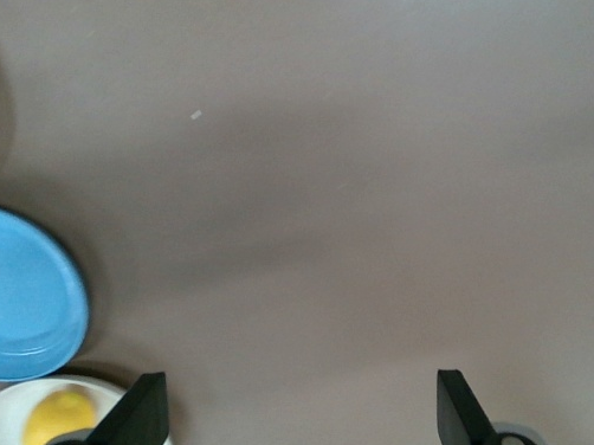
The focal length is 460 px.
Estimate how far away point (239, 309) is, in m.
0.481
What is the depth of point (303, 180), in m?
0.431
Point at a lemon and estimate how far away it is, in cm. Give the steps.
Location: (58, 419)
Opposite edges: (23, 433), (90, 401)
Size in pixels = √((90 - 23)² + (433 - 401)²) = 74 px
Real size ≈ 7.7 cm
Distance = focal length × real size / size in pixels = 460 × 7.7 / 74 = 47.9 cm
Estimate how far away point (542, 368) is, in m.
0.495
